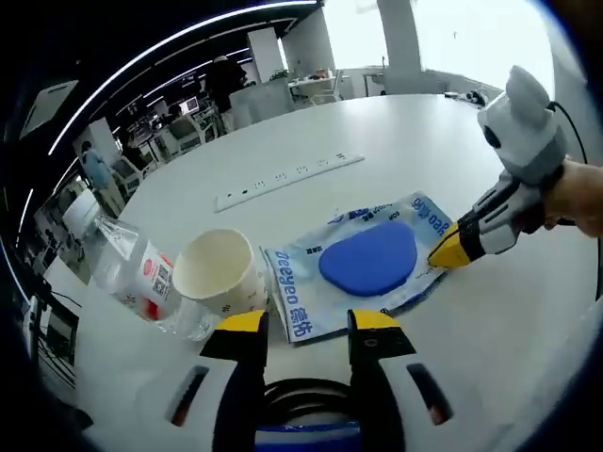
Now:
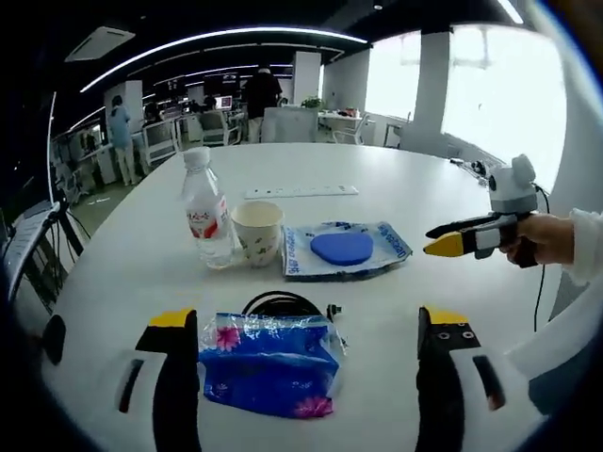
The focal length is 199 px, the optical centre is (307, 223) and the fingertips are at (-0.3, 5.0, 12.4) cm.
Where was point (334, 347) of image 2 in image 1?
out of view
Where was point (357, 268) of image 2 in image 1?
[403, 296]
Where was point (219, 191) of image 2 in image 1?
[133, 252]
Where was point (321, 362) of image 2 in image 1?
out of view
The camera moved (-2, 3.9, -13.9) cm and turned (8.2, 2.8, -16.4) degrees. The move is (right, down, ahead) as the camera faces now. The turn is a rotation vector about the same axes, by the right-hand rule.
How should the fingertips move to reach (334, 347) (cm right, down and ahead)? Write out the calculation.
In image 1: out of view, so can't triangulate
Depth ≈ 15.7 cm
Right of the camera ≈ 2.4 cm
Down from the camera ≈ 11.3 cm
Offset = (right, down, depth) - fingertips = (2.4, 11.3, 15.7) - (-0.3, 5.0, 12.4) = (2.7, 6.3, 3.3) cm
Between the fingers? no
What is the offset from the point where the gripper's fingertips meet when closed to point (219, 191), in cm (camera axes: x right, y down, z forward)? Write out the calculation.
In image 1: (133, 252)
Lens distortion: too large to triangulate
Depth ≈ 23.2 cm
Right of the camera ≈ -11.2 cm
Down from the camera ≈ -4.1 cm
Offset = (right, down, depth) - fingertips = (-11.2, -4.1, 23.2) - (-0.3, 5.0, 12.4) = (-10.9, -9.1, 10.8) cm
Between the fingers? no
